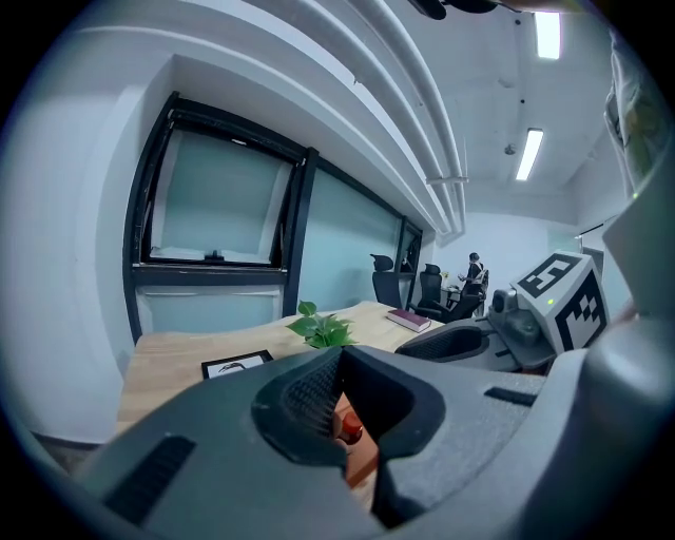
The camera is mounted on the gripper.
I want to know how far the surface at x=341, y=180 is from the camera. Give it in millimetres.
1302 millimetres.
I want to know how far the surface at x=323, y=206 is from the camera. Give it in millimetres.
1239 millimetres.
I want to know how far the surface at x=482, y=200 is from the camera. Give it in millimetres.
2713 millimetres.
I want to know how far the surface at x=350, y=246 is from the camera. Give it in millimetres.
1559 millimetres.
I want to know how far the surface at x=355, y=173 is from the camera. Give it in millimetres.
1250 millimetres.
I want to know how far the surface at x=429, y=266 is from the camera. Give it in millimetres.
2519 millimetres.
